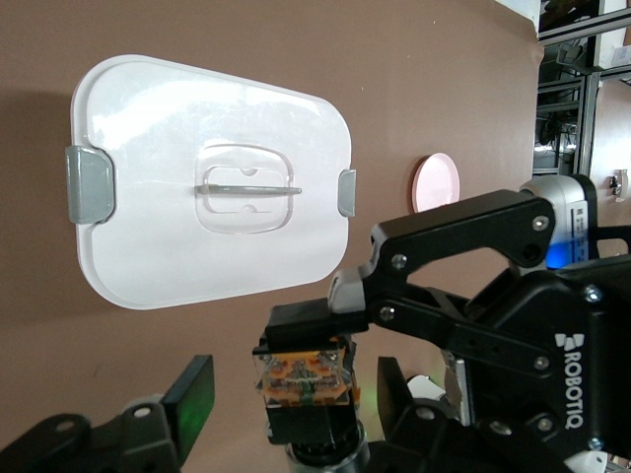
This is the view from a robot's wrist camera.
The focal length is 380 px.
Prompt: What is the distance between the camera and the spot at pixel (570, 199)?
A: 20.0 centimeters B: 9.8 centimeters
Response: A

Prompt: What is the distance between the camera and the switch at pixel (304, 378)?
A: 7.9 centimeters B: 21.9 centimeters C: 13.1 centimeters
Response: C

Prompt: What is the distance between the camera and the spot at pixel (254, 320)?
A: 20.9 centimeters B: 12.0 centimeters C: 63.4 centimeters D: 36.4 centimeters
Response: C

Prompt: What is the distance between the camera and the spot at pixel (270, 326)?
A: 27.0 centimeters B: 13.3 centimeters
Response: B

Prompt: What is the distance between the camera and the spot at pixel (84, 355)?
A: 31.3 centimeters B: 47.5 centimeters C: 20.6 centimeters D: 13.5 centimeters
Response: B

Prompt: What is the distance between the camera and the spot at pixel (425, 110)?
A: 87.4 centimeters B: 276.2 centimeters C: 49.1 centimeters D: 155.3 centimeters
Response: A

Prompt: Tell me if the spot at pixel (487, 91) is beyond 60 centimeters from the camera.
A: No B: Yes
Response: B

